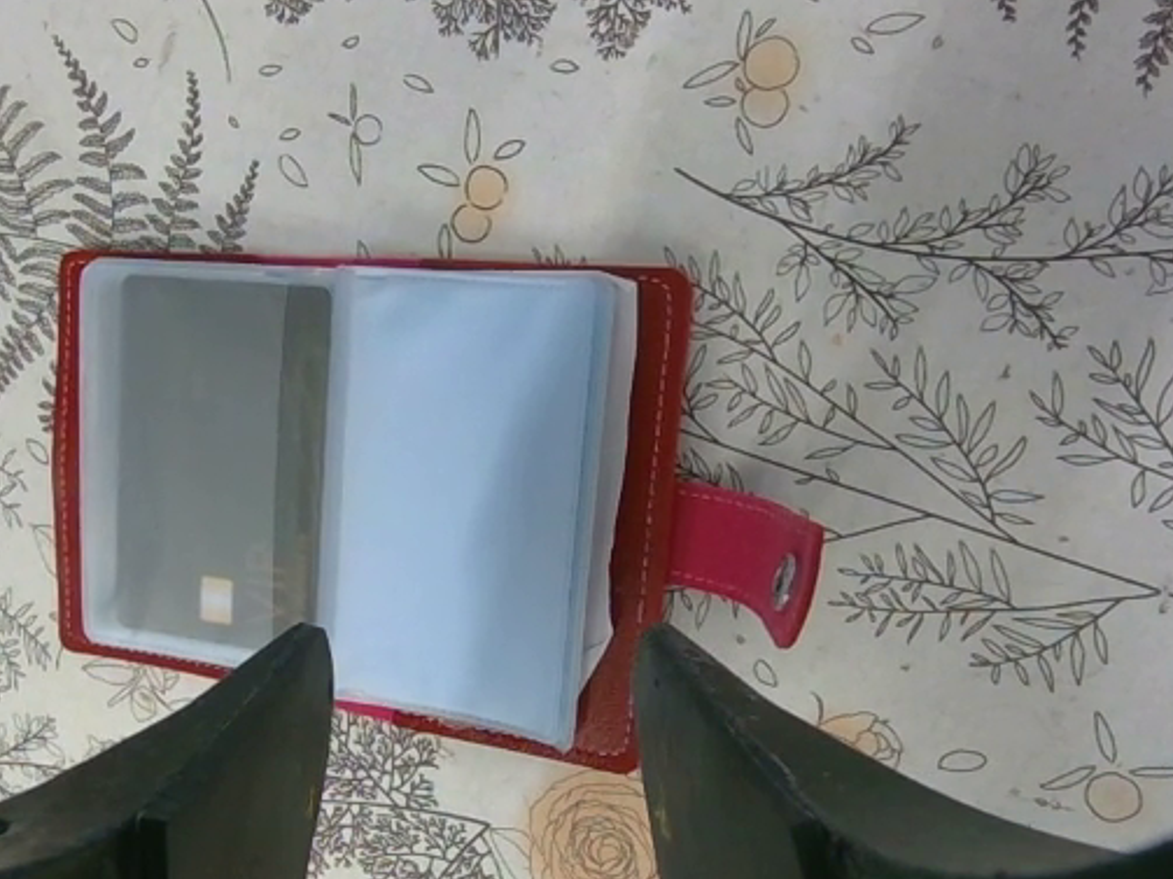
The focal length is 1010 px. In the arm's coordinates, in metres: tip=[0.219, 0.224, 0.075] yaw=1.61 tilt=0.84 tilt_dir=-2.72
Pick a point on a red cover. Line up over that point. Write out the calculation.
Red cover: pixel (644, 528)
Going straight down, the gripper lands at: (596, 583)
Offset right in the picture ≈ 0.008 m
Offset up in the picture ≈ 0.011 m
Picture right, in the arm's axes = (cos(yaw), sin(yaw)) = (cos(1.61), sin(1.61)) = (-0.039, 0.999)
Picture up, in the arm's axes = (-sin(yaw), cos(yaw)) = (-0.999, -0.039)
Move = offset right × picture right + offset up × picture up = 0.008 × (-0.039, 0.999) + 0.011 × (-0.999, -0.039) = (-0.011, 0.008) m
Goal = tip + move = (0.219, 0.224) + (-0.011, 0.008) = (0.208, 0.232) m
Distance to move = √((-0.011)² + 0.008²) = 0.014 m
Already lined up (within 0.02 m)? 0.014 < 0.02, so yes
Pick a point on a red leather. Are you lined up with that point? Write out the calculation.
Red leather: pixel (747, 544)
Going straight down, the gripper lands at: (596, 583)
Offset right in the picture ≈ 0.028 m
Offset up in the picture ≈ 0.009 m
Picture right, in the arm's axes = (cos(yaw), sin(yaw)) = (cos(1.61), sin(1.61)) = (-0.039, 0.999)
Picture up, in the arm's axes = (-sin(yaw), cos(yaw)) = (-0.999, -0.039)
Move = offset right × picture right + offset up × picture up = 0.028 × (-0.039, 0.999) + 0.009 × (-0.999, -0.039) = (-0.010, 0.028) m
Goal = tip + move = (0.219, 0.224) + (-0.010, 0.028) = (0.209, 0.252) m
Distance to move = √((-0.010)² + 0.028²) = 0.030 m
Lined up (within 0.02 m)? 0.030 ≥ 0.02, so no
